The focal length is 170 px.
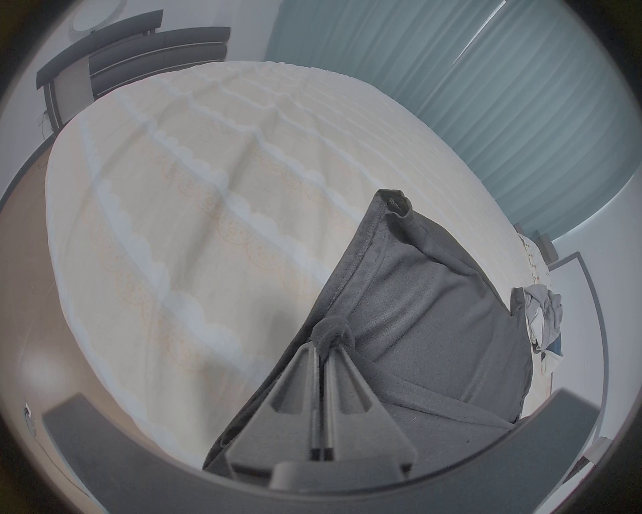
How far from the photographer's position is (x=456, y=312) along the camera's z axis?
0.538 feet

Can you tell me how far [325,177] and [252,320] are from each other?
0.152 metres

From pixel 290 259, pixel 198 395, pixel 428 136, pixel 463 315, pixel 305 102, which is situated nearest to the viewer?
pixel 198 395

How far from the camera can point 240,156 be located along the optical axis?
5.54 inches

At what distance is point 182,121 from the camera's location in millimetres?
137

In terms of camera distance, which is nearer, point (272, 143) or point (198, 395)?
point (198, 395)

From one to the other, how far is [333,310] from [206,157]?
17.1 centimetres

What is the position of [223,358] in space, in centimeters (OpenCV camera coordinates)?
(-5.5, 5.8, 8.2)

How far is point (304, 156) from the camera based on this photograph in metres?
0.176

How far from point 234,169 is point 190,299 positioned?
11.1cm

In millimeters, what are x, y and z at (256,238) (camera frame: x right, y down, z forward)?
(-46, -14, 119)

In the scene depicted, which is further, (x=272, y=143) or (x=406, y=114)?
(x=406, y=114)

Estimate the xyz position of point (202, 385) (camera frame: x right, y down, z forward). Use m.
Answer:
(-0.066, 0.071, 0.071)

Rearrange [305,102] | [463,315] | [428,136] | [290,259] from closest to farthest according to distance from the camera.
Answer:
[290,259] → [463,315] → [305,102] → [428,136]

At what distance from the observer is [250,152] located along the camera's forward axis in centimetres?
14.8

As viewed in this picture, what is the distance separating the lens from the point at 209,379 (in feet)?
0.243

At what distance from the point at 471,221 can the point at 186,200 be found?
1.647ft

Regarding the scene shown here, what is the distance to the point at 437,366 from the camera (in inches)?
4.62

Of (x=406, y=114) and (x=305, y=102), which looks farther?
(x=406, y=114)

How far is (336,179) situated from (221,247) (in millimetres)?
135

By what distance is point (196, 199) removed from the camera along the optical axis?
0.108 metres

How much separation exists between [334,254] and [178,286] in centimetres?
11.2

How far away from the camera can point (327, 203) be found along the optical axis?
160mm
